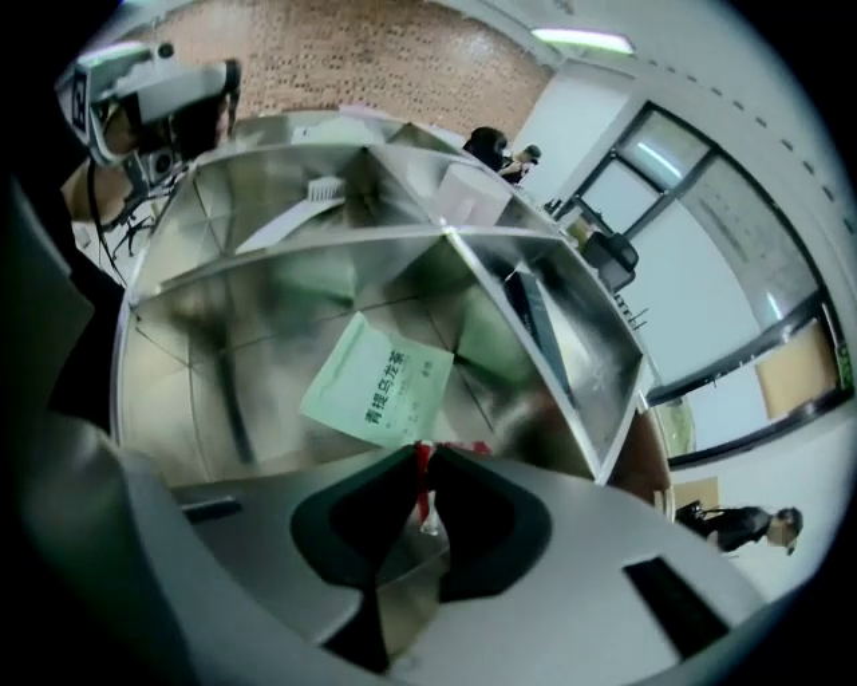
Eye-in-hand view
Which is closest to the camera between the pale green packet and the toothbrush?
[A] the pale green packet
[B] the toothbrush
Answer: A
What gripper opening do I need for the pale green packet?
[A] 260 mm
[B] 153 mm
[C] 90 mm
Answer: C
